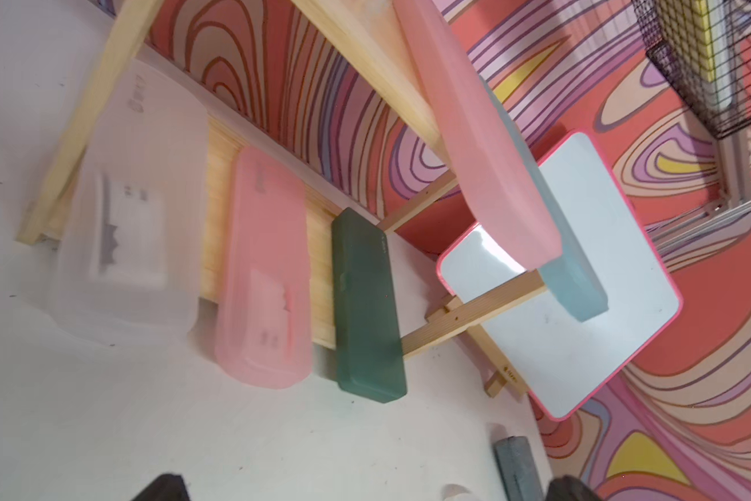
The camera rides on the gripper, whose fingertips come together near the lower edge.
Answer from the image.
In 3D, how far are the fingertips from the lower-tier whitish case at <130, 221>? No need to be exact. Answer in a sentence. That's about 9 inches.
